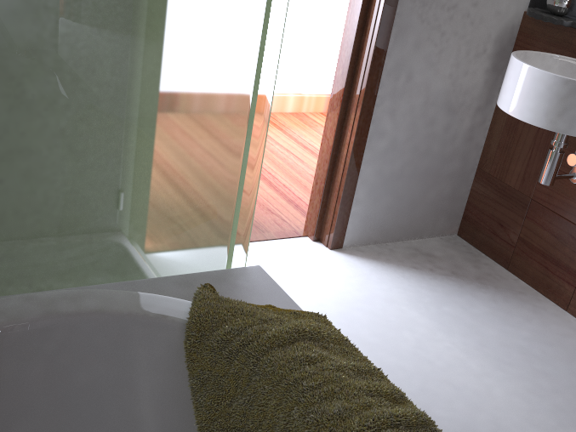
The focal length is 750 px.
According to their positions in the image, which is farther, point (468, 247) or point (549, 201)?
point (468, 247)

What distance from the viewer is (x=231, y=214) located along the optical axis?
1.67m

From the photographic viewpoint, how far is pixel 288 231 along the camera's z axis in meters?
2.99

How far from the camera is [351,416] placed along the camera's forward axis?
1204 millimetres

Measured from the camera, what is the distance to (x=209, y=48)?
1.47m

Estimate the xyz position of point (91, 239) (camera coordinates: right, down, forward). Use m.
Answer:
(-0.39, 0.05, 1.52)

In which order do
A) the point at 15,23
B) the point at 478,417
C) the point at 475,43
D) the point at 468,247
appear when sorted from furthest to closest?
the point at 468,247 → the point at 475,43 → the point at 478,417 → the point at 15,23

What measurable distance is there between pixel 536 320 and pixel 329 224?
2.75 ft

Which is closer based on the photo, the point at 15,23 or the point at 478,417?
the point at 15,23

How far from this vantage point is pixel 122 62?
4.57 ft

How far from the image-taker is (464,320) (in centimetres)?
259

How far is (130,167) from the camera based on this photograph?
1494mm

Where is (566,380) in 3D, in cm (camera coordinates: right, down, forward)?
(88, 52, 235)

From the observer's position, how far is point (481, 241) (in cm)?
313

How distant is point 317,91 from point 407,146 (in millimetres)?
1731

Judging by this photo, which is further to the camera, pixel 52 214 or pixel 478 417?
pixel 478 417

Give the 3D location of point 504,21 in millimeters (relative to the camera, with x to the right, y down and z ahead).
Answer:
(811, -725, 2837)

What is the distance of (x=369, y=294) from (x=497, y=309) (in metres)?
0.48

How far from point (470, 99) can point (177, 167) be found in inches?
67.2

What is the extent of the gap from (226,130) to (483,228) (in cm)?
182

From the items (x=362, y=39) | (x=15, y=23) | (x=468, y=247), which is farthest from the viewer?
(x=468, y=247)

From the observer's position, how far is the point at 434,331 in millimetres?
2490

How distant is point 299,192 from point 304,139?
757 mm
